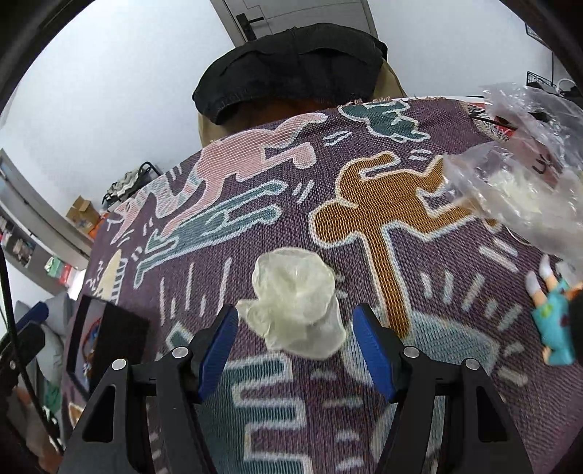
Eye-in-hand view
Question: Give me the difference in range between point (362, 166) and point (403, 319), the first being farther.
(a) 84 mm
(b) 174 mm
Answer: a

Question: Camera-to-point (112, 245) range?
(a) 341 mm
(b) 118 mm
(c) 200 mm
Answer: a

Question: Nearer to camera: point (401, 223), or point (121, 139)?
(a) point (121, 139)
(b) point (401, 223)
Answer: b

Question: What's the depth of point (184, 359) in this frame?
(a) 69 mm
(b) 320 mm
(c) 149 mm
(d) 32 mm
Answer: a

